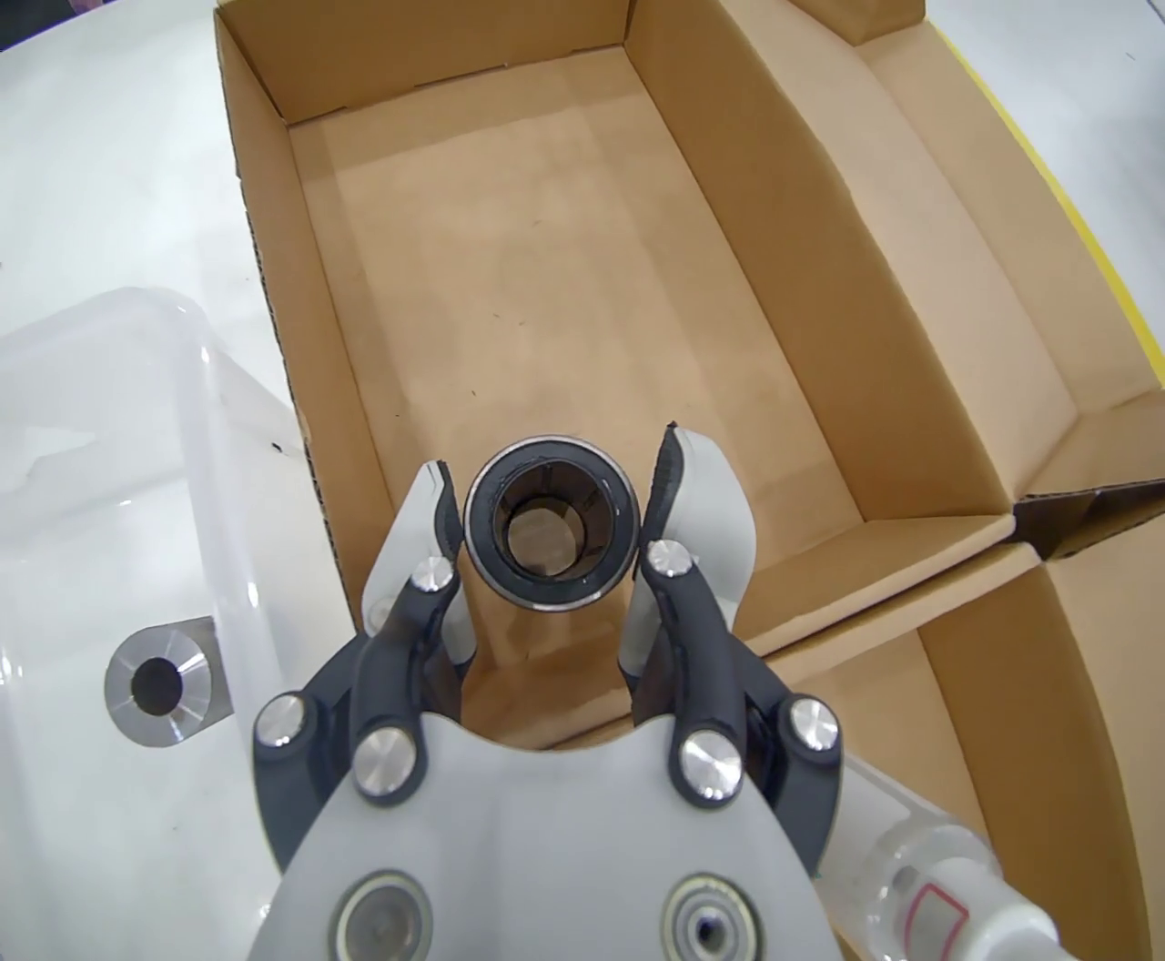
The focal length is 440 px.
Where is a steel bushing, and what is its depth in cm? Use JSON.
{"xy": [161, 682], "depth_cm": 13.3}
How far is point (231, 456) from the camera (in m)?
0.103
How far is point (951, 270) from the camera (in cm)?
17.8
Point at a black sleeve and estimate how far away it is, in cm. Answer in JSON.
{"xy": [548, 591], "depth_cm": 11.6}
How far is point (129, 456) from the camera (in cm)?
16.8
